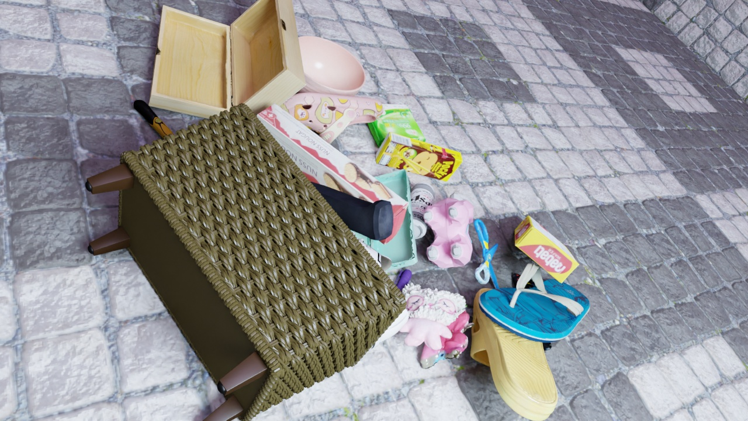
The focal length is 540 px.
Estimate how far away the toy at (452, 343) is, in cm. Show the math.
Edges: (421, 366), (472, 323)
Physical size parallel to the image plane ~ 9.4 cm
Size in the image = sqrt((472 - 421)**2 + (366 - 323)**2) = 67 px
Distance = focal length * physical size / size in the image = 540 * 9.4 / 67 = 75.8 cm
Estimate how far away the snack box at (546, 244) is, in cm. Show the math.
Edges: (517, 226), (572, 272)
Physical size parallel to the image plane ~ 12.1 cm
Size in the image = sqrt((572 - 517)**2 + (272 - 226)**2) = 72 px
Distance = focal length * physical size / size in the image = 540 * 12.1 / 72 = 90.8 cm
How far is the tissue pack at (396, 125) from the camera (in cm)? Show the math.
Edges: (367, 125), (418, 125)
Physical size parallel to the image plane ~ 9.8 cm
Size in the image = 418 - 367 = 51 px
Distance = focal length * physical size / size in the image = 540 * 9.8 / 51 = 103.8 cm
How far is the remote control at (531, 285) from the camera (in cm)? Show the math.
Edges: (514, 272), (551, 349)
Physical size parallel to the image plane ~ 14.0 cm
Size in the image = sqrt((551 - 514)**2 + (349 - 272)**2) = 85 px
Distance = focal length * physical size / size in the image = 540 * 14.0 / 85 = 88.9 cm
